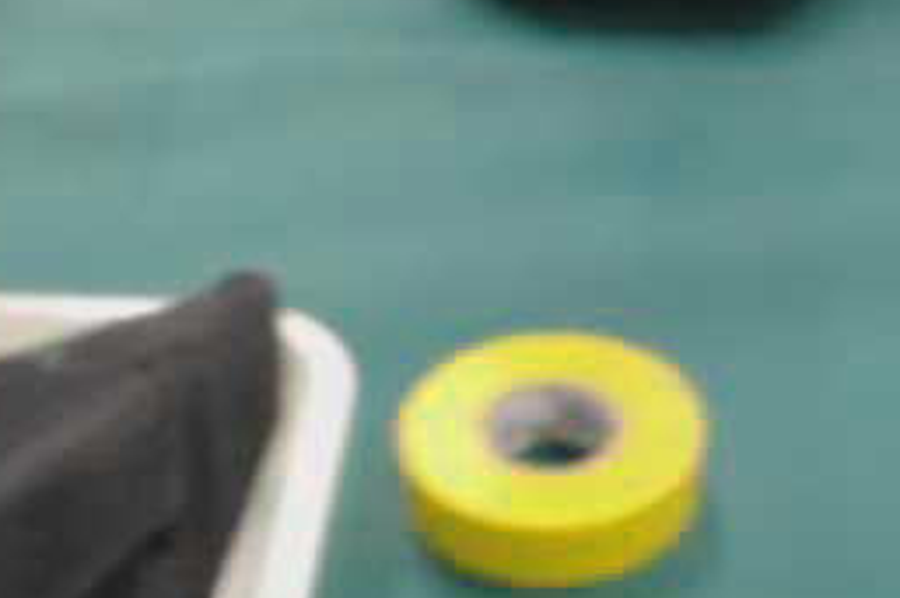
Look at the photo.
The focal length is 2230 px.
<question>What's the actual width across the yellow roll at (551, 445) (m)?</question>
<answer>0.07 m</answer>
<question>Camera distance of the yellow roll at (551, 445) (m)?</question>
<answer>0.58 m</answer>
